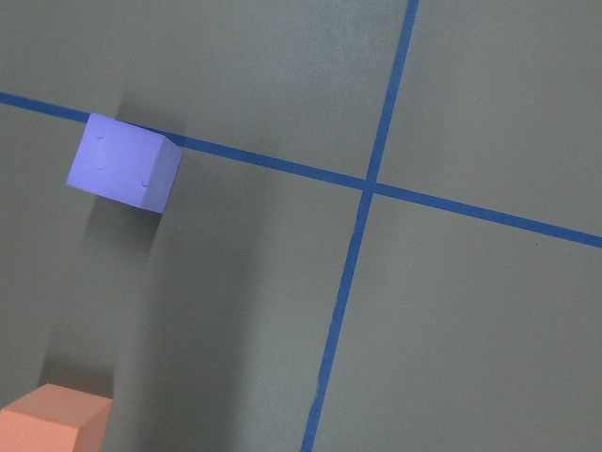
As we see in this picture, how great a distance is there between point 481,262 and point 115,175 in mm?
325

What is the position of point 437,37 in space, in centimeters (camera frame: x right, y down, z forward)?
(13.0, -17.7, 41.1)

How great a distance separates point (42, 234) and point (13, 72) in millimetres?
153

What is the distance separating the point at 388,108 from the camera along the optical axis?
40.6cm

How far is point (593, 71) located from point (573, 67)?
2.0 cm

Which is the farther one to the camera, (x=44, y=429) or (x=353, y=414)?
(x=353, y=414)

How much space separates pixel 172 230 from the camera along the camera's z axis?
39.5 centimetres

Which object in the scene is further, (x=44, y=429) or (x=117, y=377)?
(x=117, y=377)

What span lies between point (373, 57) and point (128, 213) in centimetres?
26.9

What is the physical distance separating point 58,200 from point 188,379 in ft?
0.659

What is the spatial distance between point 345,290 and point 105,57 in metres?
0.309

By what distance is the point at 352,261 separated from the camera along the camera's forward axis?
398 mm

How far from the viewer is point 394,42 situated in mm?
410

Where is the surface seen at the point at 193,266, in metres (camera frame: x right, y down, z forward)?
(-0.098, 0.039, 0.394)

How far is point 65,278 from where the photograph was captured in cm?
39.0

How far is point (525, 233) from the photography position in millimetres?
403

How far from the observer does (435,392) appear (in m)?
0.393

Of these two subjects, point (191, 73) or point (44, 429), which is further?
point (191, 73)

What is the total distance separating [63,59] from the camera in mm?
401

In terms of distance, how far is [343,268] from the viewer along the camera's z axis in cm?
39.7

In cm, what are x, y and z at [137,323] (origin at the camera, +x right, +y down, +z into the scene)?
(-14.7, 8.9, 39.0)
